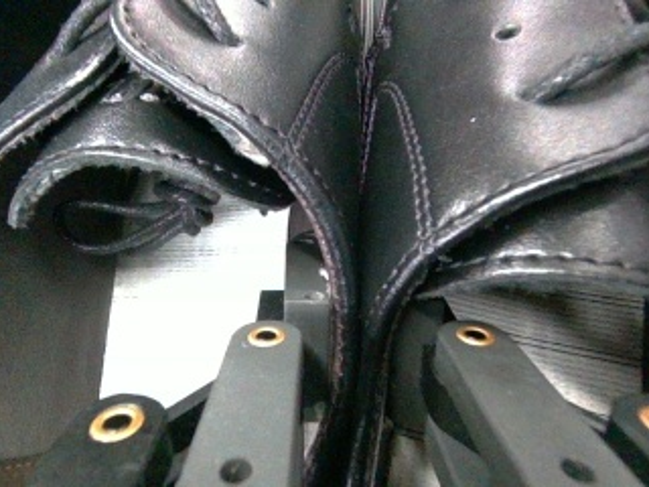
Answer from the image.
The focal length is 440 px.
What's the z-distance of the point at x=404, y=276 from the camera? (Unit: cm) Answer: 7.3 centimeters or so.
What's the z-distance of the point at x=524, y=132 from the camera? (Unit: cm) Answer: 7.2 centimeters or so.
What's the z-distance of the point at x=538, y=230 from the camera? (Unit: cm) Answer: 6.7 centimeters or so.
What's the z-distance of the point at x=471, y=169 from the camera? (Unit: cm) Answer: 7.3 centimeters or so.
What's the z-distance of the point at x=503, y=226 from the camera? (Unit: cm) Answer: 7.0 centimeters or so.
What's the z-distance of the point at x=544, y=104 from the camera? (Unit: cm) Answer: 7.3 centimeters or so.
